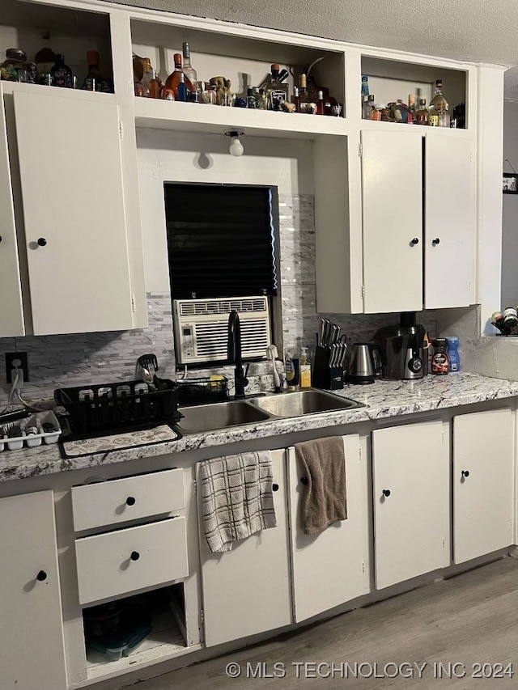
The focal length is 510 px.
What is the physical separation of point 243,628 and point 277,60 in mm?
2602

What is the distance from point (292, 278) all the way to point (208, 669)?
1.82 m

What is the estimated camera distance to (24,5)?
1958 millimetres

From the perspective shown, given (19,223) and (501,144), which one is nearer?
(19,223)

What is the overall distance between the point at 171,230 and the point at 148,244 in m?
0.16

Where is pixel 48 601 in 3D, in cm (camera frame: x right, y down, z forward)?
(-71, 86, 171)

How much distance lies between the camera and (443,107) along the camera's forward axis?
269 cm

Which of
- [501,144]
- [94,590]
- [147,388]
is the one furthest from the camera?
[501,144]

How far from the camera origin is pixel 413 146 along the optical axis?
254 centimetres

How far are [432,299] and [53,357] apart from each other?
6.17 feet

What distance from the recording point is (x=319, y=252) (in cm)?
272

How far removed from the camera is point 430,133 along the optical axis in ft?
8.49

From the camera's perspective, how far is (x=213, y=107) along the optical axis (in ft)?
7.17

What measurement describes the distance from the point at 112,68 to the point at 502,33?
178 centimetres

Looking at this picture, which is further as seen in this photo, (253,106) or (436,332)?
(436,332)

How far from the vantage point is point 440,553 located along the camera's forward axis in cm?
241

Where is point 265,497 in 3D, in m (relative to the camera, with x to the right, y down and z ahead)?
(0.02, 0.60, 1.99)

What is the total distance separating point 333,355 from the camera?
256 centimetres

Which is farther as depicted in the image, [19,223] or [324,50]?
[324,50]

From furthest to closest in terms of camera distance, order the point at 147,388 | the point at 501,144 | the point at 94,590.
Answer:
the point at 501,144 → the point at 147,388 → the point at 94,590

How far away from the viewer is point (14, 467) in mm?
1603

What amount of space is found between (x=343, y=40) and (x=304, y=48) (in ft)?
0.60

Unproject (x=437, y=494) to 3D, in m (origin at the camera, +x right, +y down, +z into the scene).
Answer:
(0.83, 0.70, 2.38)
